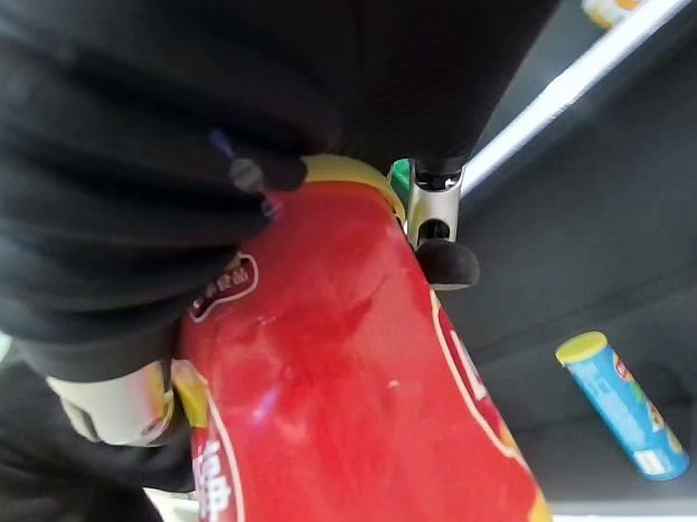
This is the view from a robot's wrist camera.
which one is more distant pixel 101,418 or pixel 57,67 pixel 101,418
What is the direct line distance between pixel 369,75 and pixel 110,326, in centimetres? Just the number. 6.4
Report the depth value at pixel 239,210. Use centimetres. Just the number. 6.4
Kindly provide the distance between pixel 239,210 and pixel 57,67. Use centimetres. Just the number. 3.0
